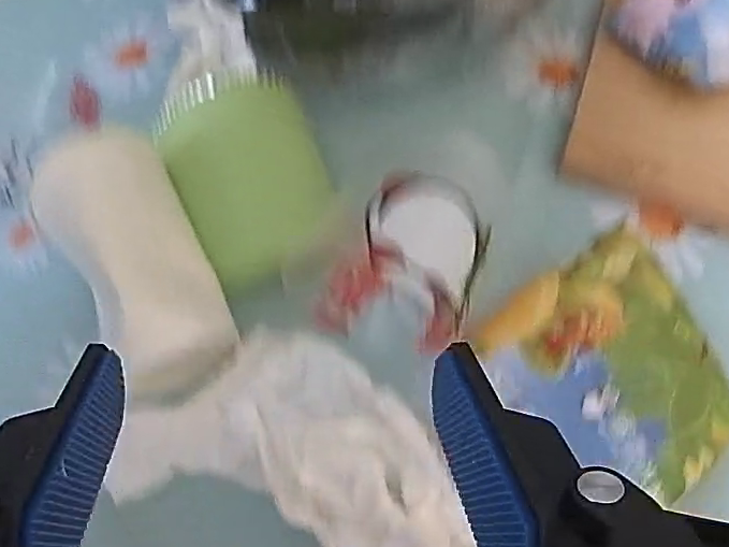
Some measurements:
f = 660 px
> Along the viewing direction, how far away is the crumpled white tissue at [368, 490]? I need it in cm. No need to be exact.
21
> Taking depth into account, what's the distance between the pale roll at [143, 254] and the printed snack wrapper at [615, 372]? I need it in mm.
174
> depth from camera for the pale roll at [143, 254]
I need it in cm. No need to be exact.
24
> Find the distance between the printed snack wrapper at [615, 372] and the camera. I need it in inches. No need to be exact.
8
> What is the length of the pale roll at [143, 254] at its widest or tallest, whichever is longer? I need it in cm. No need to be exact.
11
